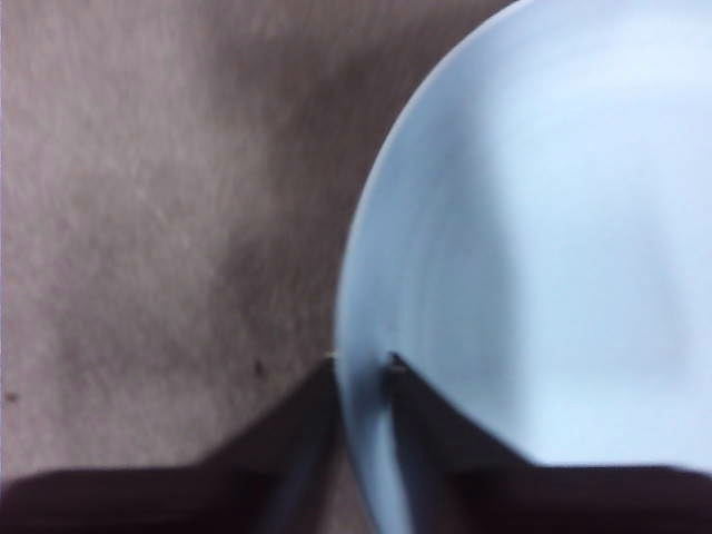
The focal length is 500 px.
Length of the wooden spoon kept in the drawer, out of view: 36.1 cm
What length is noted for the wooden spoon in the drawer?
36.1 cm
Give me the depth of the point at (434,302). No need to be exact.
about 15cm
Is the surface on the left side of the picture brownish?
Yes, the surface on the left is a brownish colour.
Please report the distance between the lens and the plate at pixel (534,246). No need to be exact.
about 15cm
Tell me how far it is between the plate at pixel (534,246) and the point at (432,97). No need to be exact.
about 5cm
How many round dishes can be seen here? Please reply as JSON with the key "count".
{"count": 1}
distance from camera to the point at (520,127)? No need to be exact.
about 15cm
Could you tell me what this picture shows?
A close-up of a pale bluish round dish on a brownish surface, with blurry dark gripper fingers at the bottom around its rim.
